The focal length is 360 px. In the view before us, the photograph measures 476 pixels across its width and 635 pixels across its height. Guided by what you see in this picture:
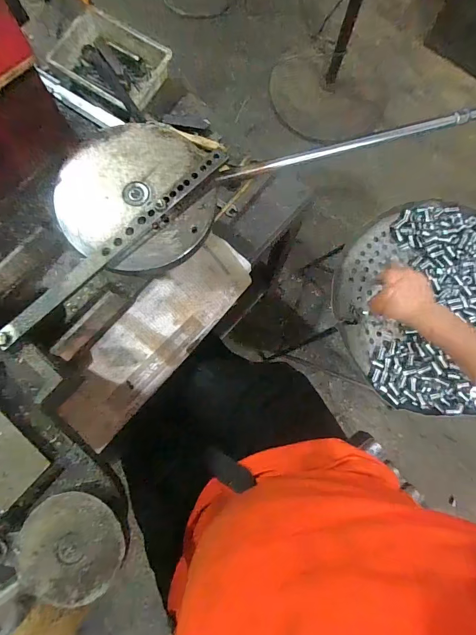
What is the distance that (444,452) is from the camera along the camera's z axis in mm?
1208

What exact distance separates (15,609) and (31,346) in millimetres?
446

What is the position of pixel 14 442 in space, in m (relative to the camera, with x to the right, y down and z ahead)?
(-0.229, 0.127, 0.374)

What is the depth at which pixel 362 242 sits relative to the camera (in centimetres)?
67.9

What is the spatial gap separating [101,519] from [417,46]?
2.04 metres

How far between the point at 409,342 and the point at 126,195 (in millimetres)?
524

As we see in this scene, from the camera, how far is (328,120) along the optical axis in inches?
57.26

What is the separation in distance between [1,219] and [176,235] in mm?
354

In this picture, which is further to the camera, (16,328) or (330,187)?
(330,187)

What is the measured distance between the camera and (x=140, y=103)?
1.923ft

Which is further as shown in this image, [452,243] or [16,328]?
[452,243]

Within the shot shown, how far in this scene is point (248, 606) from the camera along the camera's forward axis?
24.1 cm

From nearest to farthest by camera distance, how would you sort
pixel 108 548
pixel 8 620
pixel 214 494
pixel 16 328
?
pixel 108 548 < pixel 16 328 < pixel 214 494 < pixel 8 620

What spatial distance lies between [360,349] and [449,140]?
124.0cm

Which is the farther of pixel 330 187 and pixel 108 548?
pixel 330 187

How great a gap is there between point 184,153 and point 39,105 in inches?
8.77

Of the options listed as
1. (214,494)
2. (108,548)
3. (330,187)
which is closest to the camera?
(108,548)

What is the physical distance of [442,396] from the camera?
2.030ft

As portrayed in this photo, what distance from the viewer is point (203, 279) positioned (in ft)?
1.73

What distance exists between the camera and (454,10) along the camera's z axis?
1.52 metres

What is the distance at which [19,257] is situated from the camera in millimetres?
444

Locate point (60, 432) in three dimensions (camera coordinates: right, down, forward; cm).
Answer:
(-18.9, 12.2, 39.0)

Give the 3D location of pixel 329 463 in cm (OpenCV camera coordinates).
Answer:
(12.1, 19.1, 47.6)
